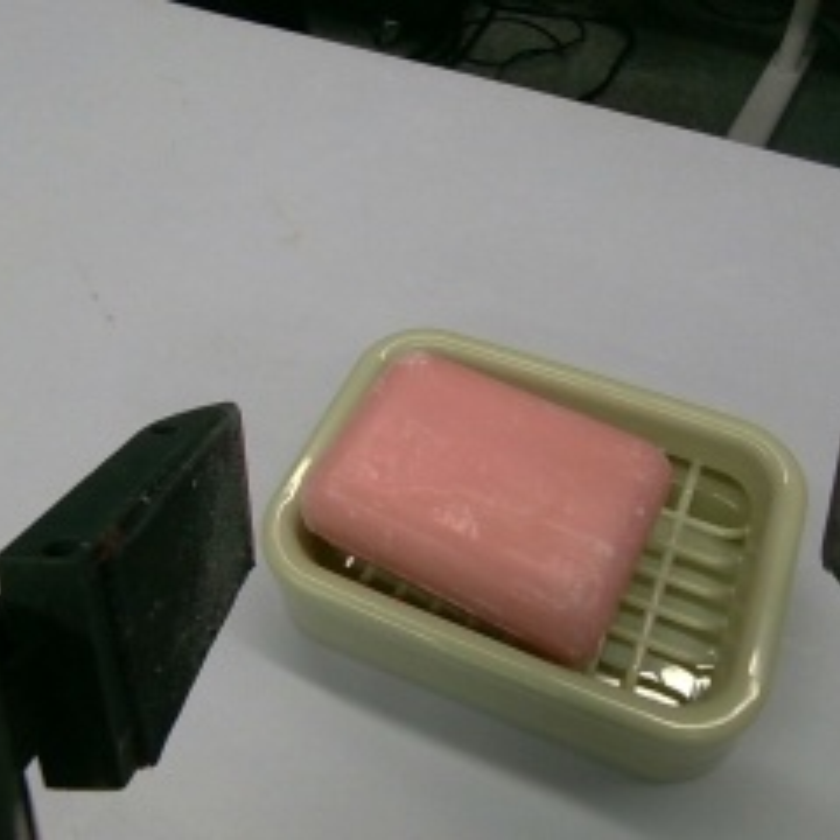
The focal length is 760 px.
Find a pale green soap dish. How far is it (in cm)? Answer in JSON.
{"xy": [652, 708], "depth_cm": 15.7}
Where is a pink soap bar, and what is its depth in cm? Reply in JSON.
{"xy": [477, 488], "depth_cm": 17.3}
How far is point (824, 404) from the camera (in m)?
0.238
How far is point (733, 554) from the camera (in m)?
0.195
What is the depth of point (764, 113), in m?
1.340
